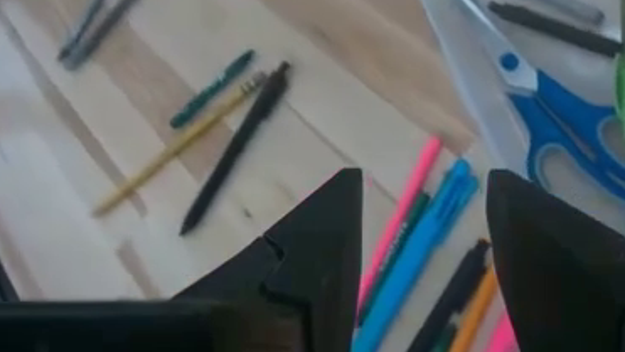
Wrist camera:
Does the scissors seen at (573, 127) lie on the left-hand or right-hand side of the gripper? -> right
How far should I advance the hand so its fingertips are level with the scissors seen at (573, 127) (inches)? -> 6.7
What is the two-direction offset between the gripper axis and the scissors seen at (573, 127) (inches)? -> 3.7 to the right, 2.4 down
